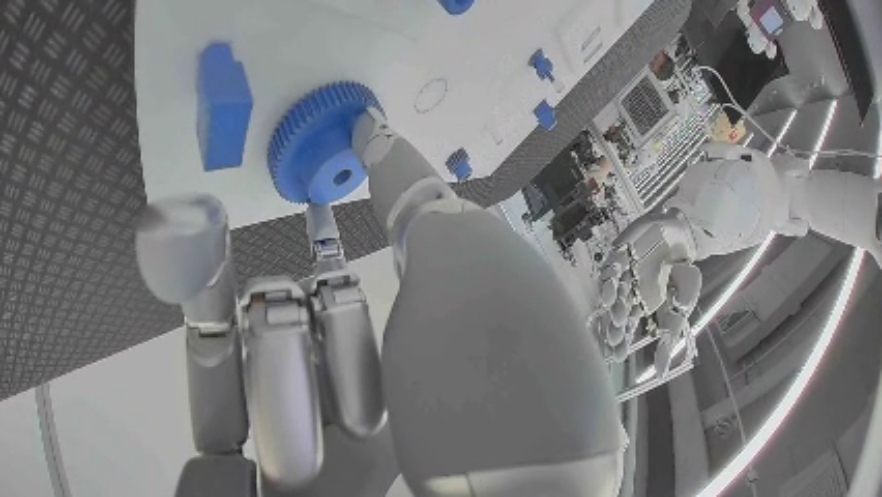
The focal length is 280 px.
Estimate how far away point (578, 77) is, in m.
0.281
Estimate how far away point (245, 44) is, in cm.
6.8
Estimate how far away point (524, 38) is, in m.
0.159
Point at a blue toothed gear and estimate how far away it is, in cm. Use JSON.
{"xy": [309, 154], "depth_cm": 11.6}
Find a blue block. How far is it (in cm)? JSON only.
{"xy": [224, 96], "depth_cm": 5.8}
